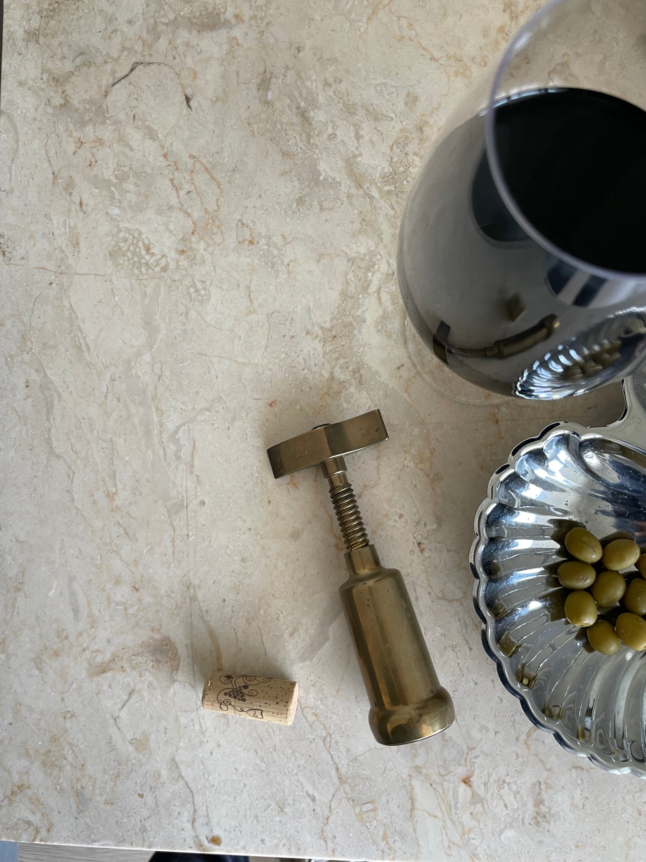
### What's the straight distance from the brass corkscrew near x=373, y=594 over to the point at x=39, y=583? Round it.
17 centimetres

### depth from camera for the wine cork
Round it.
40 centimetres

### Length of the straight line joining the wine cork near x=251, y=696 and the point at x=599, y=133? Round it.
29 centimetres

### The point at x=248, y=145 vs the point at x=599, y=133: is the first one farther from the camera? Reply YES or NO.
YES

### How far is the point at x=248, y=145 located from the point at x=490, y=603? Round it.
26 centimetres

